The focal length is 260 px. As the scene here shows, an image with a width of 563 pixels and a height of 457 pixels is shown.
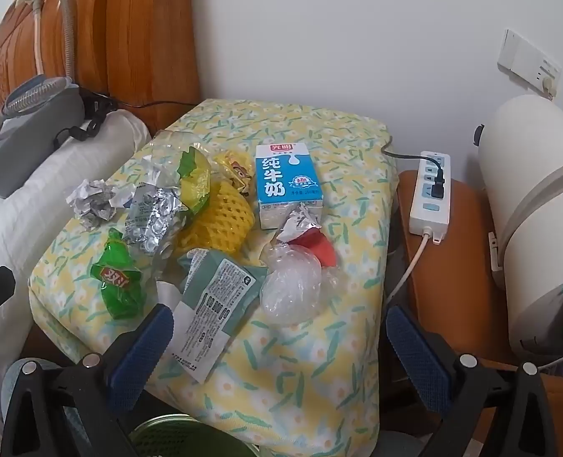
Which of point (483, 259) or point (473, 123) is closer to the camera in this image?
point (483, 259)

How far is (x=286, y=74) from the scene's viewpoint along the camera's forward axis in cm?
47.1

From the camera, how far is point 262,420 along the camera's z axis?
0.15 meters

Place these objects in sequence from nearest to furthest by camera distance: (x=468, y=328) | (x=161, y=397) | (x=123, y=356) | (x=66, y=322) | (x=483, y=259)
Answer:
(x=123, y=356)
(x=161, y=397)
(x=66, y=322)
(x=468, y=328)
(x=483, y=259)

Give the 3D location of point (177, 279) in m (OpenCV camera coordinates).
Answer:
(-0.100, 0.049, 0.229)

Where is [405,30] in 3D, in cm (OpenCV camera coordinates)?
(22.9, -36.6, 32.8)

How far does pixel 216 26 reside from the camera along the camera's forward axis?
1.351ft

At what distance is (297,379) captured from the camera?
0.17 metres

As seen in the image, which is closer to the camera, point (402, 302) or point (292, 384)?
point (292, 384)

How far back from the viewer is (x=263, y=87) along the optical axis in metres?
0.50

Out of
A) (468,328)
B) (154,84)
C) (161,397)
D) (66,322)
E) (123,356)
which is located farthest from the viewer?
(154,84)

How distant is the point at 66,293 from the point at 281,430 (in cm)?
25.7

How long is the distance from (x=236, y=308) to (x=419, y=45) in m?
0.52

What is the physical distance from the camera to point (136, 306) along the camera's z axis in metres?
0.19

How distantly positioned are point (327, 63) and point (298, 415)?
21.53 inches

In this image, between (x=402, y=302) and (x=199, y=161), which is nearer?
(x=199, y=161)

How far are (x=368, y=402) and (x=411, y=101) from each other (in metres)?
0.52

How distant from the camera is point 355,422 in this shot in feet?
0.53

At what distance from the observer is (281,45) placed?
0.42 m

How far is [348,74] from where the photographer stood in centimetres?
43.3

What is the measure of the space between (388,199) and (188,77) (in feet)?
1.57

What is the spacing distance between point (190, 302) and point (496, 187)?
397 millimetres

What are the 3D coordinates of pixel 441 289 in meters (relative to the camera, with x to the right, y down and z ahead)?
(0.203, 0.076, 0.275)
